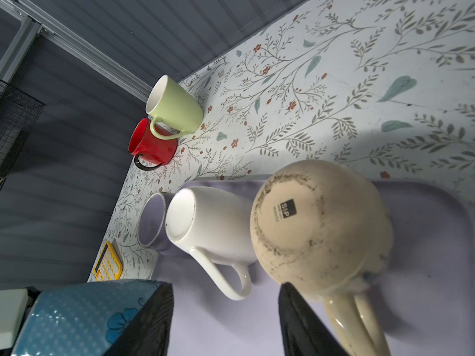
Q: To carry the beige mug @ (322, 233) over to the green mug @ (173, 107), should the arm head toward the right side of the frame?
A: No
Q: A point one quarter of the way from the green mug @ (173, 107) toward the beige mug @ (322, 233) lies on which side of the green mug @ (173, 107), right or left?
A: Right
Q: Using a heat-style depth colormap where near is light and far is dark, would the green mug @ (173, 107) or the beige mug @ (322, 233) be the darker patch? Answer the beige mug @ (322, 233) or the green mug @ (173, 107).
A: The green mug
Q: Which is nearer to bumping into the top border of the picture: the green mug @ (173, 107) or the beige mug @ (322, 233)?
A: The green mug
